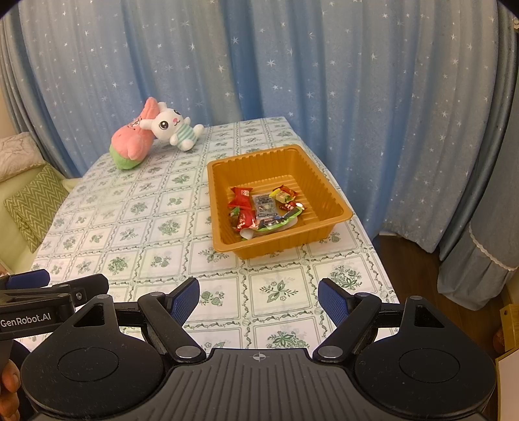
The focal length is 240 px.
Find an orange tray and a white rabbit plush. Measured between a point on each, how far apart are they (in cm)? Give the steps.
Orange tray: at (263, 170), depth ≈ 53.6 cm
White rabbit plush: at (170, 126), depth ≈ 65.3 cm
Gap across the image ≈ 32.4 cm
Depth gap = 65.3 - 53.6 = 11.7 cm
Straight-line distance = √(gap across the image² + depth gap²) = √(32.4² + 11.7²) = 34.4 cm
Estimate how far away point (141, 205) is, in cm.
53.8
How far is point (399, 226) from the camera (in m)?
1.240
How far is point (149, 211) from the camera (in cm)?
51.9
